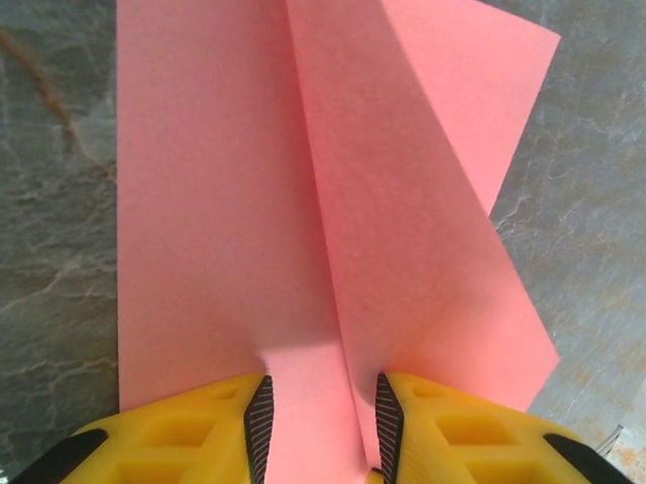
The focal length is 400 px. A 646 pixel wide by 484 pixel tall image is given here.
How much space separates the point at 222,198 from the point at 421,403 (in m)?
0.052

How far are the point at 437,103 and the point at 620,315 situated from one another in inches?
11.57

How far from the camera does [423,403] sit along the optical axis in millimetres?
73

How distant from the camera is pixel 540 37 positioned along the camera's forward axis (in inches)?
4.08

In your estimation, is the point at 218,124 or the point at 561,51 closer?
the point at 218,124

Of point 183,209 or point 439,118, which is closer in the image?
point 183,209

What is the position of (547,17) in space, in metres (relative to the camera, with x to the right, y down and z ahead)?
(0.060, -0.059, 0.102)

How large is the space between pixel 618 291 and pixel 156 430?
0.296 meters

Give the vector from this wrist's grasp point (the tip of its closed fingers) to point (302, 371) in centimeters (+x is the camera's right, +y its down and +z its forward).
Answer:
(-0.5, -0.3, 0.3)

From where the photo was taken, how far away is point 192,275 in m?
0.070

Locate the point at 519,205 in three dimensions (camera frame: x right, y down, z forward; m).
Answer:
(0.067, -0.013, 0.132)

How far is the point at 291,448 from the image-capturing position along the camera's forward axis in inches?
4.16

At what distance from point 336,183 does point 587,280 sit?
19.6 cm

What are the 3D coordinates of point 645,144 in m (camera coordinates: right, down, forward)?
(0.151, -0.045, 0.182)

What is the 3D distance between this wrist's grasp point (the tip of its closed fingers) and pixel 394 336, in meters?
0.021

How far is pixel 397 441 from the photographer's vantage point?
0.075 m

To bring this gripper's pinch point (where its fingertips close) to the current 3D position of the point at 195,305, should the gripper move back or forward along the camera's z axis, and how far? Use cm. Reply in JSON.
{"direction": "back", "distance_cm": 2.1}

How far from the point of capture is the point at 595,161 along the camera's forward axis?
0.511ft

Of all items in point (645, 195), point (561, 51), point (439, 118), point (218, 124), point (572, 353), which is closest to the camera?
point (218, 124)

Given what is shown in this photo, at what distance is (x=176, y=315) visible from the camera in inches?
2.81

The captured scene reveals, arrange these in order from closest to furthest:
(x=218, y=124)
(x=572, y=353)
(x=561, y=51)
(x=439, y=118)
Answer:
1. (x=218, y=124)
2. (x=439, y=118)
3. (x=561, y=51)
4. (x=572, y=353)

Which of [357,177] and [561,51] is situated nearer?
[357,177]

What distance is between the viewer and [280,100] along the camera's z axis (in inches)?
2.64

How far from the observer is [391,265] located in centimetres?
8.9

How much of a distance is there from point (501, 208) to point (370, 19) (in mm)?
80

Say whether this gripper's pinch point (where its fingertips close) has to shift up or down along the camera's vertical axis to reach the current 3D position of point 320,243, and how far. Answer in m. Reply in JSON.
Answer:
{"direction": "up", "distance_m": 0.035}

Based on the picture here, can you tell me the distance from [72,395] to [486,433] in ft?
0.234
